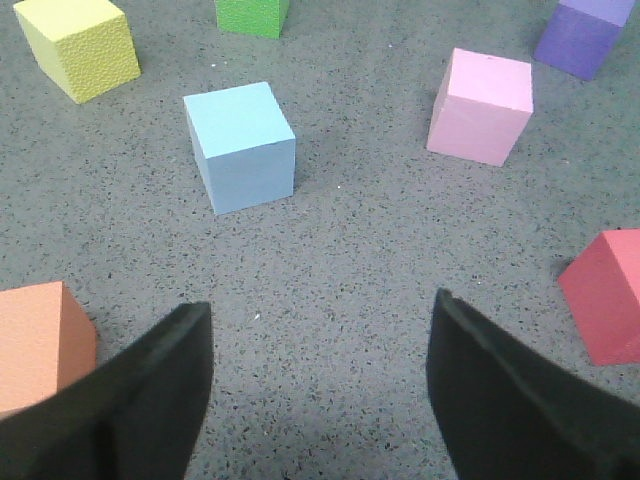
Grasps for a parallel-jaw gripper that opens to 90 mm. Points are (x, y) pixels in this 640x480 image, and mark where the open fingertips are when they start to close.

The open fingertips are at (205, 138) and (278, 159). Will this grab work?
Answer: No

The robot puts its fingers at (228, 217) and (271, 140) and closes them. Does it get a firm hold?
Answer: No

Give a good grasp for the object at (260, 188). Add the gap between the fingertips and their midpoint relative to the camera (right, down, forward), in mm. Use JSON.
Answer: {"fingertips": [[183, 131], [300, 167]], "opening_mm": 90, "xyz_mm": [-57, -49, 350]}

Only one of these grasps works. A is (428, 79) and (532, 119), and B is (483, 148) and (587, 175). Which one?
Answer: A

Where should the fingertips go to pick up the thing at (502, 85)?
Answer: [[431, 84], [522, 144]]

